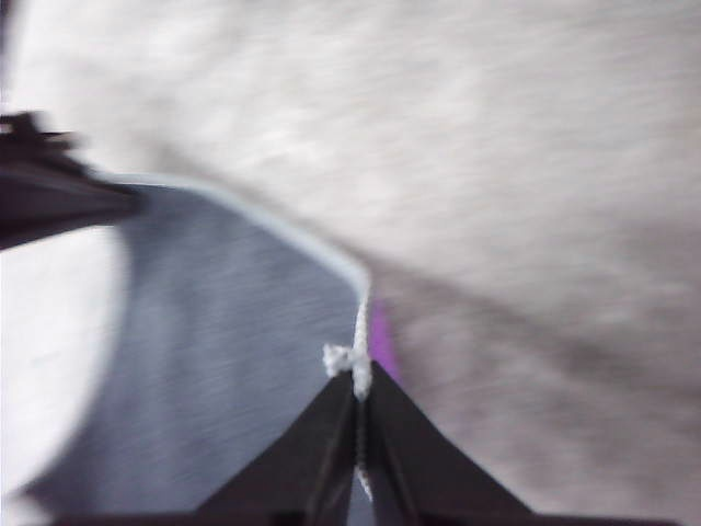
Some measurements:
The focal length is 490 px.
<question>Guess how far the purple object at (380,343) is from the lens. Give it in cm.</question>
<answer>Approx. 15.9 centimetres.</answer>
